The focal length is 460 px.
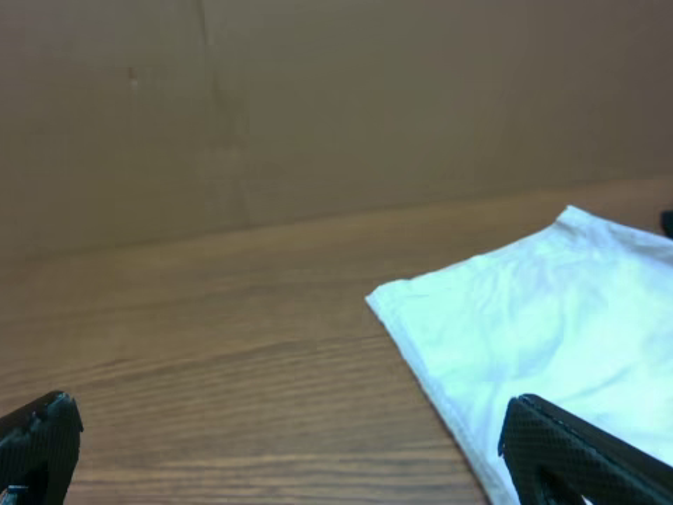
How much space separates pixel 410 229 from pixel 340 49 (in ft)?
0.76

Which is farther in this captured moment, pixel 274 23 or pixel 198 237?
pixel 198 237

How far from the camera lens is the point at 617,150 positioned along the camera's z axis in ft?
2.02

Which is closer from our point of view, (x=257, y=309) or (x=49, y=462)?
(x=49, y=462)

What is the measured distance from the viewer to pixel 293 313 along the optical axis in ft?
1.50

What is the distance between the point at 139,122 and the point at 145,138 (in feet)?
0.07

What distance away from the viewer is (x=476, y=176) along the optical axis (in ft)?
2.04

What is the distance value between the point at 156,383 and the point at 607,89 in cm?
60.4

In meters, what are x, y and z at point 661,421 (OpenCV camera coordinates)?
(0.196, 0.103, 0.295)

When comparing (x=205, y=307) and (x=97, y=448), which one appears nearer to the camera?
(x=97, y=448)

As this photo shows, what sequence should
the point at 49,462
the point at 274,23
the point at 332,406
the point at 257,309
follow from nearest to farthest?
the point at 49,462 → the point at 332,406 → the point at 257,309 → the point at 274,23

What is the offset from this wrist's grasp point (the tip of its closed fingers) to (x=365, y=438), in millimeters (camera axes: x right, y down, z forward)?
(29, 96, 229)

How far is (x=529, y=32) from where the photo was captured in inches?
21.15

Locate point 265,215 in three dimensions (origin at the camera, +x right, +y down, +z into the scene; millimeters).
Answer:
(-100, -52, 631)

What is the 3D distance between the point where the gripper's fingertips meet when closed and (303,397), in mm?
278

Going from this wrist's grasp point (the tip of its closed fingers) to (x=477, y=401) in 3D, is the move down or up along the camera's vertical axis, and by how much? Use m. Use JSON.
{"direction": "down", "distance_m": 0.071}

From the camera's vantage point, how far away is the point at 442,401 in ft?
1.11

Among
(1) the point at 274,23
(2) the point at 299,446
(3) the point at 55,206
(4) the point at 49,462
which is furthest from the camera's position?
(3) the point at 55,206

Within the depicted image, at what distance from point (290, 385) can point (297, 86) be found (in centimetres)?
35.4

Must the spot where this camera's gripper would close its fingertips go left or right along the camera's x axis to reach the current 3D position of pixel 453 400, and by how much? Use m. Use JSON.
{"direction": "right", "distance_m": 0.093}

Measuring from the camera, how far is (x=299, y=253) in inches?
22.16

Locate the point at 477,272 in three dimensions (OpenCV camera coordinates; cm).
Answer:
(14.0, 2.0, 47.3)

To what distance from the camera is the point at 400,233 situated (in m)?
0.58

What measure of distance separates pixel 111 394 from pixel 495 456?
310 millimetres

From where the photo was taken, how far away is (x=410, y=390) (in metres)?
0.36

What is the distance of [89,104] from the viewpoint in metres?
0.53

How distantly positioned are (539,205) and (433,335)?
0.939 feet
